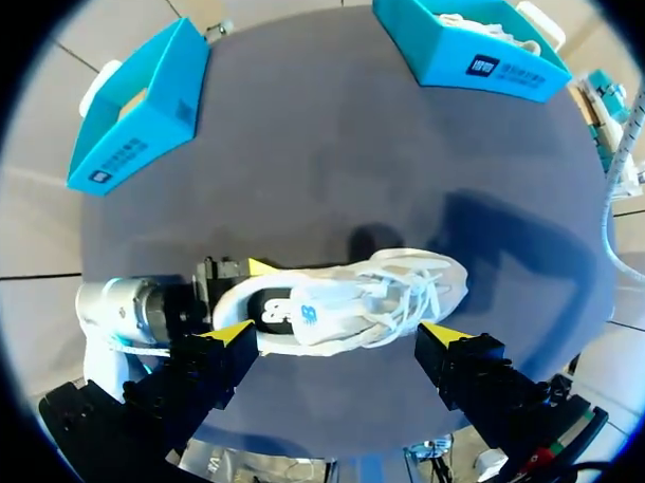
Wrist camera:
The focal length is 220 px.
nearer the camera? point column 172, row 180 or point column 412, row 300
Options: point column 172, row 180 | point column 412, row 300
point column 412, row 300
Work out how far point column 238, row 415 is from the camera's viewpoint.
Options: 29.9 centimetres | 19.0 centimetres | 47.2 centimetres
29.9 centimetres
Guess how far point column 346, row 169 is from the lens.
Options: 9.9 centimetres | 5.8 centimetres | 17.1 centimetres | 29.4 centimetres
29.4 centimetres
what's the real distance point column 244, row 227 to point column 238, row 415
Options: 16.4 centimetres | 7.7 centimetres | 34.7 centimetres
34.7 centimetres
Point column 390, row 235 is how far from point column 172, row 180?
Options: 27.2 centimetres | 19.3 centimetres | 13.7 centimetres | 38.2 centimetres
38.2 centimetres
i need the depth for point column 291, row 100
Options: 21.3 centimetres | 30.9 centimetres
30.9 centimetres
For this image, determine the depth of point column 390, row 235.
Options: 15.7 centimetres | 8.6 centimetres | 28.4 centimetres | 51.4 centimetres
28.4 centimetres
